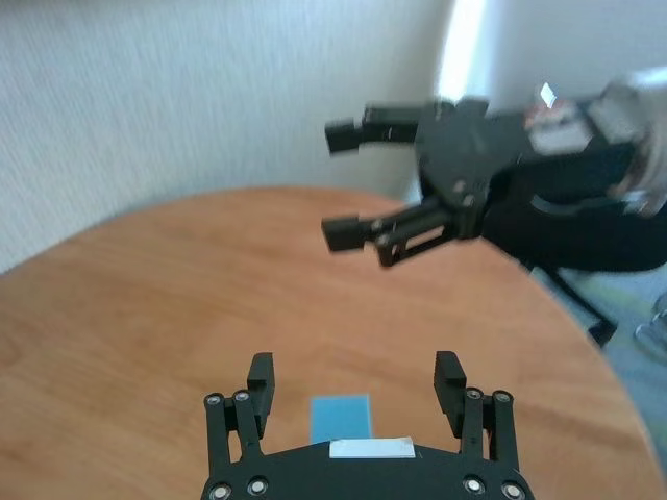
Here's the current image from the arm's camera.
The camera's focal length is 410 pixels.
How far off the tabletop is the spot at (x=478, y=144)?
about 192mm

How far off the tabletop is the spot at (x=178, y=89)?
about 112mm

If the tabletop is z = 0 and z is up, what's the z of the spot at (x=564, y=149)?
about 195mm

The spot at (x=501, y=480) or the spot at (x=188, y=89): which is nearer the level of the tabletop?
the spot at (x=188, y=89)

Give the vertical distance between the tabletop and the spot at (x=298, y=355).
about 0mm

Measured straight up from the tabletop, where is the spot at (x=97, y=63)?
about 165mm

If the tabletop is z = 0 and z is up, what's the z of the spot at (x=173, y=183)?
about 0mm

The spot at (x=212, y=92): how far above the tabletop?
about 92mm

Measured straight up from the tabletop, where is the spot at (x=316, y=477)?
about 171mm

